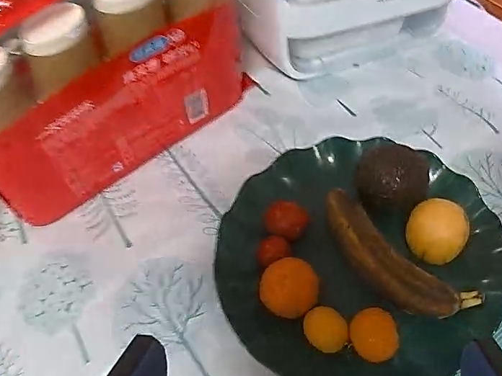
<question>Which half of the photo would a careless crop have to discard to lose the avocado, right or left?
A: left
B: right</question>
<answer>B: right</answer>
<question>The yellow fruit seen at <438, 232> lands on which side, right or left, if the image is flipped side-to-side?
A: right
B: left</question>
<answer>B: left</answer>
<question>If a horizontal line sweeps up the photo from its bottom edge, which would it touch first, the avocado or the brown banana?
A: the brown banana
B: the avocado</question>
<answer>A: the brown banana</answer>
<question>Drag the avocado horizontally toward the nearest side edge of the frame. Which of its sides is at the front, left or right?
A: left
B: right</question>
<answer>B: right</answer>
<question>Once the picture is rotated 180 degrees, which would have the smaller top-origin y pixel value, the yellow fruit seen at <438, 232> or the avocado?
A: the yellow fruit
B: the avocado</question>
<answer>A: the yellow fruit</answer>
